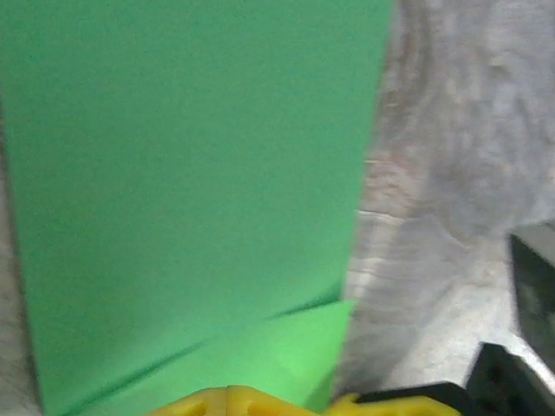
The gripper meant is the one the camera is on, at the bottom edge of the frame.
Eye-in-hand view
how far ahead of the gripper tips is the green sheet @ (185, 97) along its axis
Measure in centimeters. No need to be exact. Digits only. 3
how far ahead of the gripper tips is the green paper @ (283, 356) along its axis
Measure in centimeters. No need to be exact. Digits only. 5
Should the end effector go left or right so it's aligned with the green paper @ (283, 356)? right
